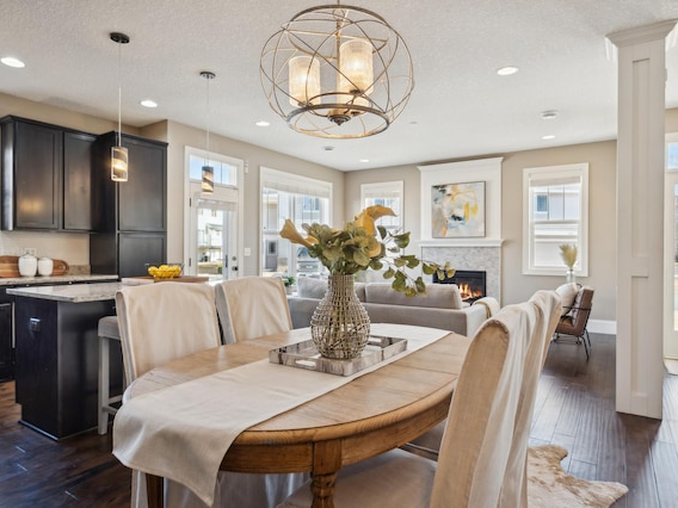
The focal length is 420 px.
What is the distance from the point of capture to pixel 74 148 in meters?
4.62

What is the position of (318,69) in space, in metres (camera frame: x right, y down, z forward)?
(-0.09, -0.84, 1.92)

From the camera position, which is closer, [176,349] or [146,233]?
[176,349]

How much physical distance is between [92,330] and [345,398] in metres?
2.26

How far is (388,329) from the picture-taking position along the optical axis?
222cm

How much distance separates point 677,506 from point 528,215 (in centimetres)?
507

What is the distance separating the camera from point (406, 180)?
303 inches

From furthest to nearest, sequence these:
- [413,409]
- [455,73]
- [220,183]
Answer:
[220,183], [455,73], [413,409]

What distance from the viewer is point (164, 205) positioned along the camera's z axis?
5.07m

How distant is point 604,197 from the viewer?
19.4 ft

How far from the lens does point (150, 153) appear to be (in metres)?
4.96

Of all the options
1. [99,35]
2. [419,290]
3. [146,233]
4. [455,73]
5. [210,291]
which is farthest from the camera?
[146,233]

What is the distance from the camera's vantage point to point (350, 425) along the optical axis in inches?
40.4

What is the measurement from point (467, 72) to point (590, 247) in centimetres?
372

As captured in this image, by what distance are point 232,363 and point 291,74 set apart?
50.8 inches

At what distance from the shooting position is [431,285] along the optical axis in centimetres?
380

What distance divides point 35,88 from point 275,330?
12.6 ft

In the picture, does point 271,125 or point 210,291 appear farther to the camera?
point 271,125

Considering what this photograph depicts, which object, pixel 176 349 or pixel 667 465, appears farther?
pixel 667 465

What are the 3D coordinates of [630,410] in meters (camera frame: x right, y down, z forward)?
(2.09, 1.12, 2.98)

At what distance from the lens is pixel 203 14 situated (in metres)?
2.86

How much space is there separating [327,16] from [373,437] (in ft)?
8.74

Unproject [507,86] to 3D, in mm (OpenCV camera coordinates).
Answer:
(1631, -1618, 4031)
